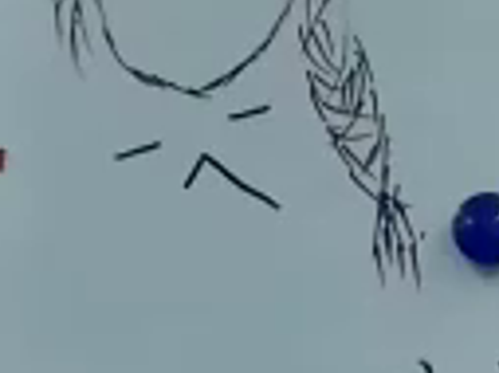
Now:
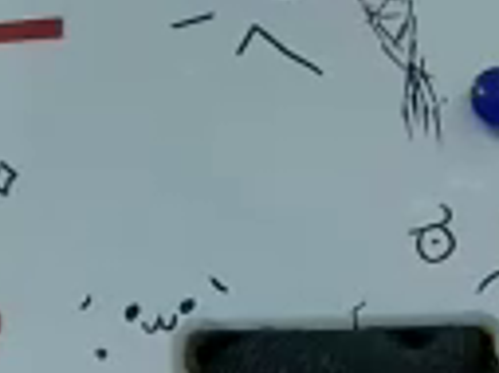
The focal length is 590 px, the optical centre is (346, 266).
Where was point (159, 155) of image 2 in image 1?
[98, 303]
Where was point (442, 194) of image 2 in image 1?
[421, 347]
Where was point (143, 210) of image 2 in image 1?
[80, 365]
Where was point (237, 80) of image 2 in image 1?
[185, 216]
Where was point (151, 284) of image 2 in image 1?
out of view
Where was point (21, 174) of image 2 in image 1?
out of view
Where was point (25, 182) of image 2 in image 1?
out of view
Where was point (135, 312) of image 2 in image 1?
out of view
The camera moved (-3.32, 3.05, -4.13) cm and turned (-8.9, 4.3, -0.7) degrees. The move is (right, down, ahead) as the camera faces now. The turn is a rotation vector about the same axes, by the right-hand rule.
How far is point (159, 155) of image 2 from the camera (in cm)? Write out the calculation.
Same point in image 1: (98, 303)
Lens distortion: too large to triangulate
Estimated depth ≈ 26.9 cm
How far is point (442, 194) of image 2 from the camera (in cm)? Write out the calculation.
Same point in image 1: (421, 347)
Lens distortion: small
Without the rotation = (421, 347) rotated by (8.9, -4.3, 0.7) degrees = (375, 255)
Shift in x = 375 − 442 = -67 px
Pixels from centre = 375 − 346 = 29 px
Depth = (focal length × move right − pixels from centre × move ahead) ÷ shift = (590 × (-3.32) − 29 × (-4.13)) ÷ (-67) = (-1958.8 − (-119.77)) ÷ (-67) = -1839.03 ÷ (-67) = 27.4 cm
